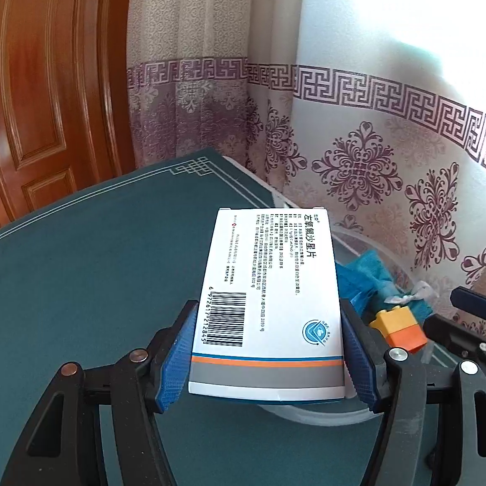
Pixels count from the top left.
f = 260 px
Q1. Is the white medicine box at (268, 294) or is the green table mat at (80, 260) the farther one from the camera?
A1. the green table mat

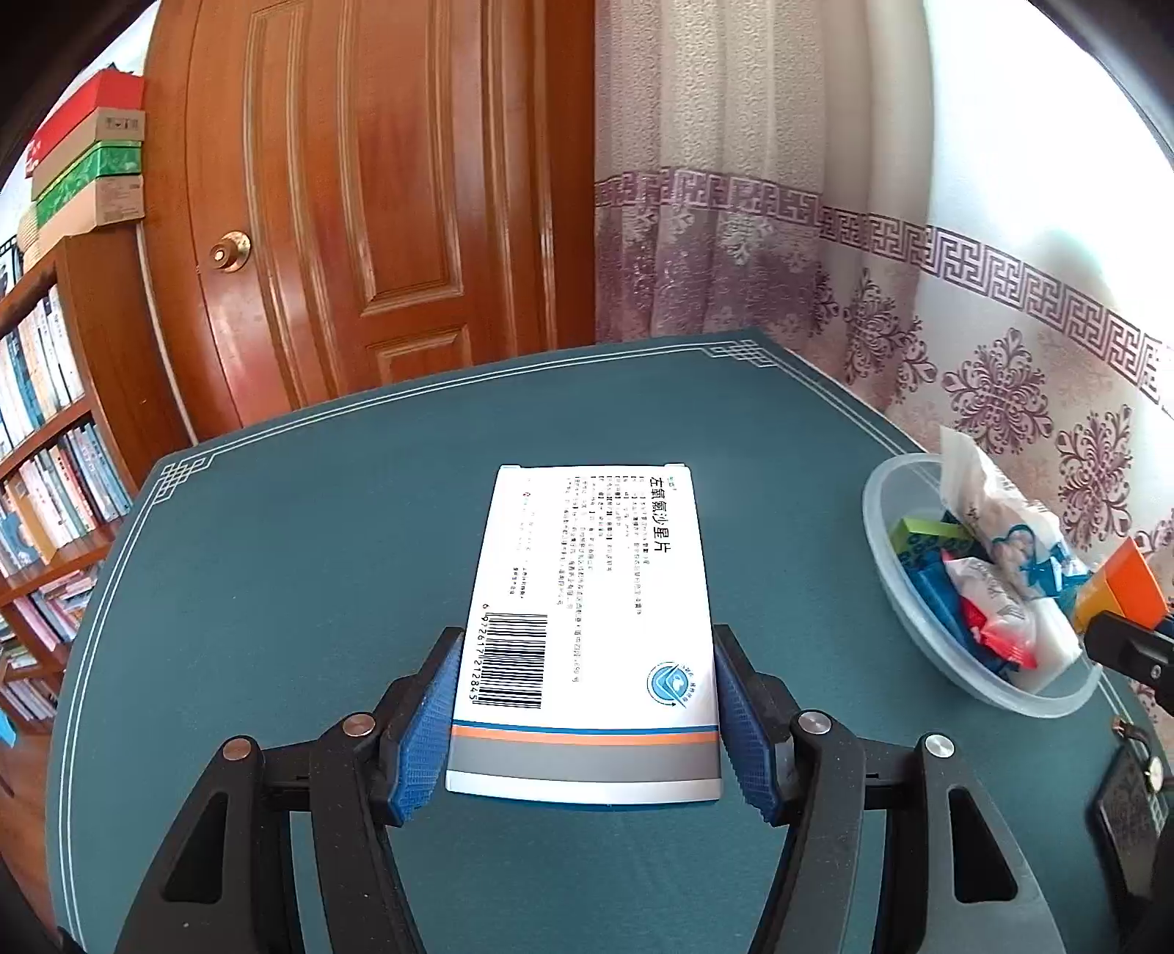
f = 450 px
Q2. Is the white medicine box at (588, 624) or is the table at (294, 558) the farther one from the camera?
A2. the table

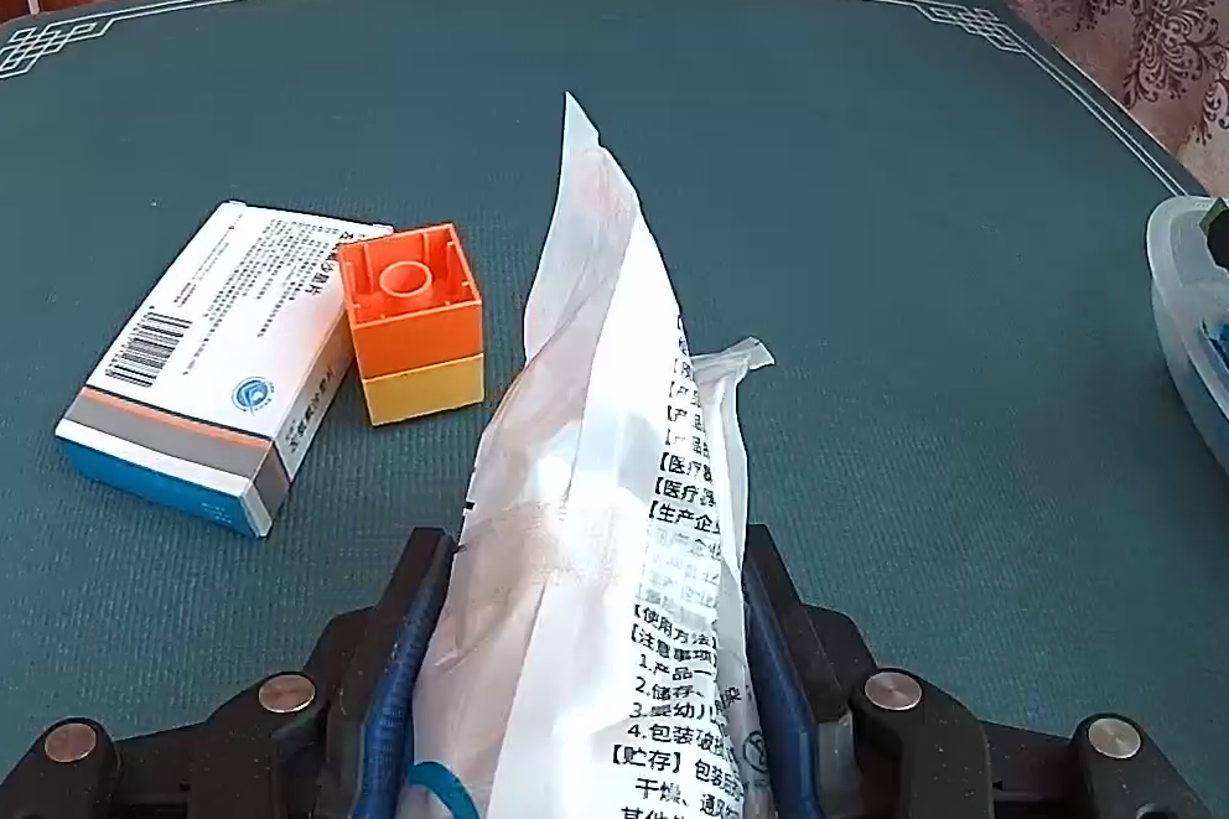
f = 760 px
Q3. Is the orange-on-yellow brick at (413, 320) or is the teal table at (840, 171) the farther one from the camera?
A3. the teal table

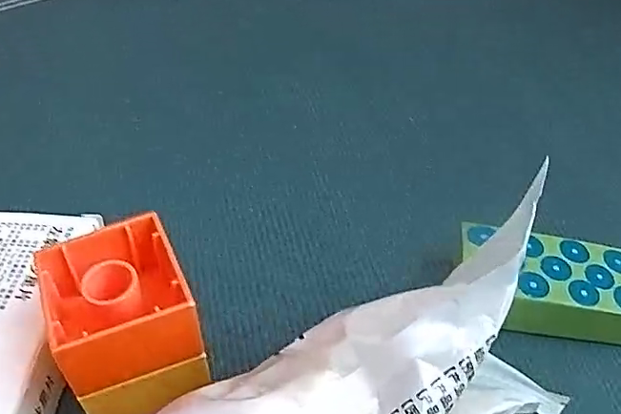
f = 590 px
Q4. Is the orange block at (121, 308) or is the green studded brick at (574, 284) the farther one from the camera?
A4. the green studded brick

